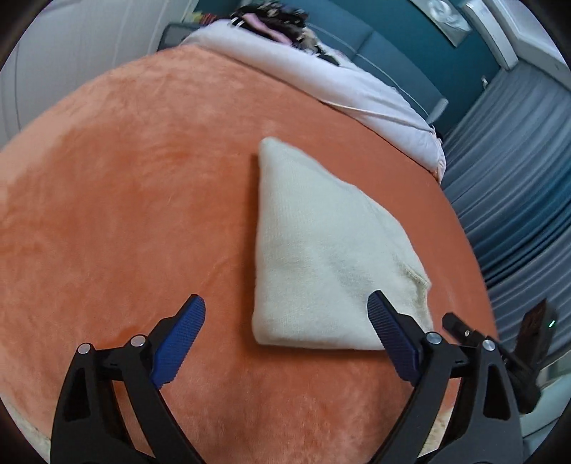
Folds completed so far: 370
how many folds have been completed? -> 370 folds
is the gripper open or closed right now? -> The gripper is open.
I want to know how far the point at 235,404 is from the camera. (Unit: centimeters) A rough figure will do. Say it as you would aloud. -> Fourteen centimetres.
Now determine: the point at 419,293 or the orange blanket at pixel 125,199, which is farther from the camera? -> The point at 419,293.
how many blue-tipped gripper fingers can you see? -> There are two blue-tipped fingers.
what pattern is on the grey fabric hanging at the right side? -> thin stripes
